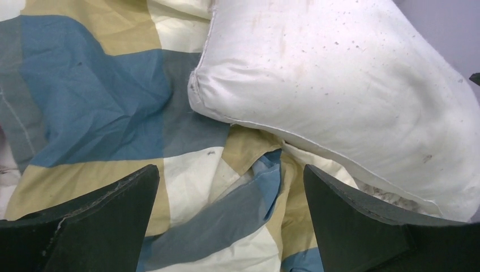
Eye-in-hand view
Prompt: How far must I translate sideways so my jaws align with the pillow @ (x=320, y=72)?
A: 9.6 cm right B: 9.6 cm left
Response: A: 9.6 cm right

Prompt: How far into the scene is the pillow @ (x=320, y=72), counting from the camera?
A: 58.9 cm B: 27.2 cm
Response: B: 27.2 cm

